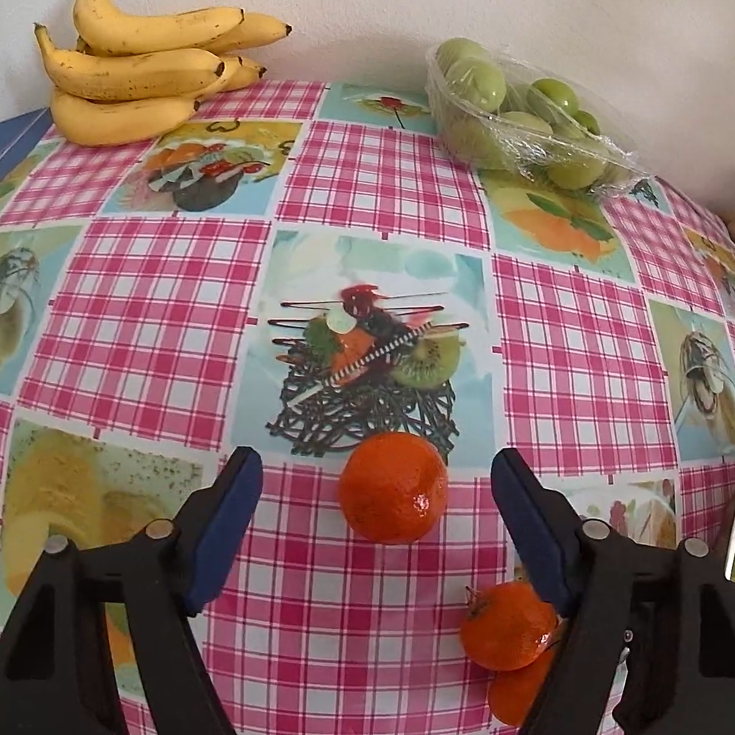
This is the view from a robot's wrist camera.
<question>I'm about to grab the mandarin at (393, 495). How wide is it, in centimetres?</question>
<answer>Edge to edge, the mandarin at (393, 495) spans 3.7 centimetres.</answer>
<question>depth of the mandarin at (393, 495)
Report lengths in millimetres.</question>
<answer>The distance from the camera to the mandarin at (393, 495) is 116 millimetres.</answer>
